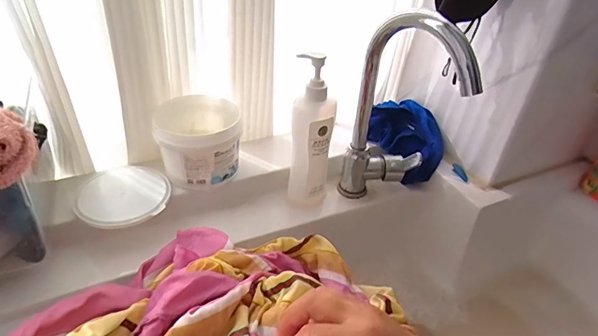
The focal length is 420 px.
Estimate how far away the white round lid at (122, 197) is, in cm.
60.5
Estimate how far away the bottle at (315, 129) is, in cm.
61.5
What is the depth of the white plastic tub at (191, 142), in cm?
64.0
